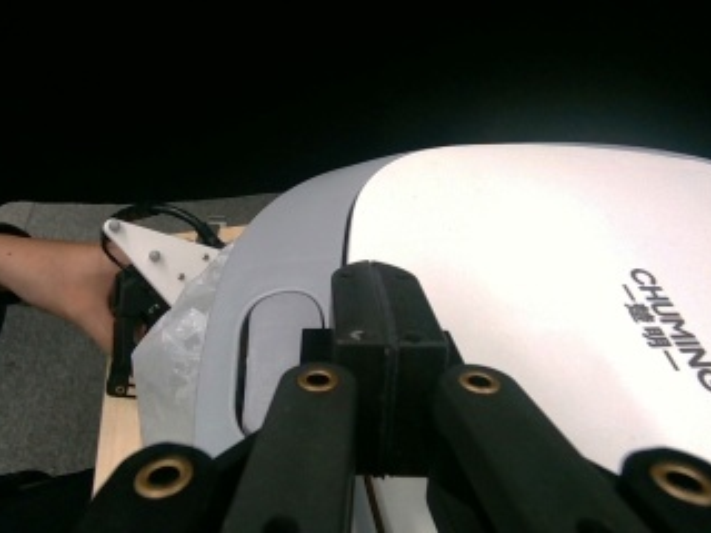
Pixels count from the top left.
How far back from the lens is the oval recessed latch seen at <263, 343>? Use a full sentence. Along the camera's viewing axis, the oval recessed latch seen at <263, 343> is 123mm out.
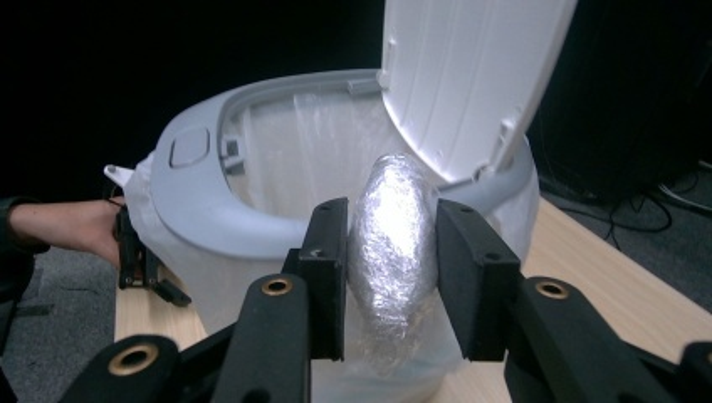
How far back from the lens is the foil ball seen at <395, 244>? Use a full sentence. Along the camera's viewing axis, the foil ball seen at <395, 244> is 95mm out.
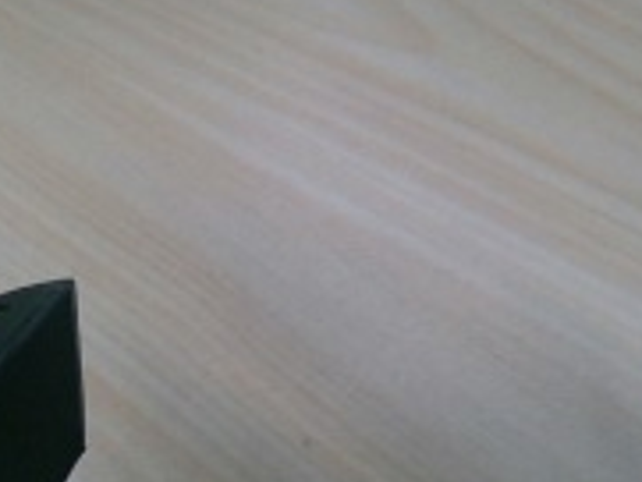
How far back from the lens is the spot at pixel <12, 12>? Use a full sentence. Along the camera's viewing axis, the spot at pixel <12, 12> is 182mm out.
